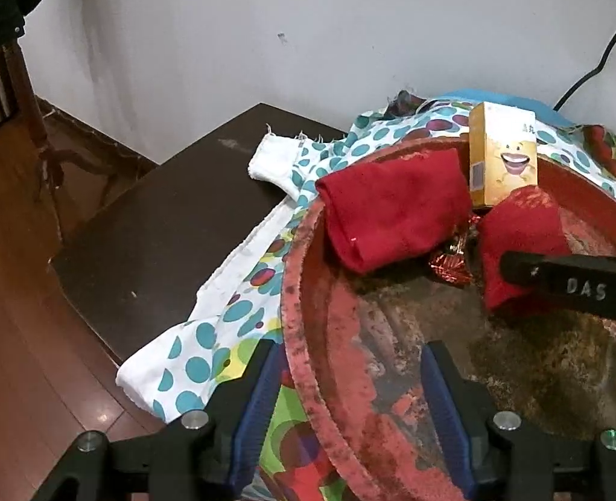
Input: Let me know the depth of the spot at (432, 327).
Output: 20.7 cm
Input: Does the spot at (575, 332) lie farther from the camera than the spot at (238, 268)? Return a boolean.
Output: false
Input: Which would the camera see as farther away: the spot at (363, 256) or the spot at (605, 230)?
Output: the spot at (605, 230)
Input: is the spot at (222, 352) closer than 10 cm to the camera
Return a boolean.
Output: false
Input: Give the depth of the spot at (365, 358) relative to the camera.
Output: 19.4 cm
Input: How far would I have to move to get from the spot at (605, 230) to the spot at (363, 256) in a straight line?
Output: 24.5 cm
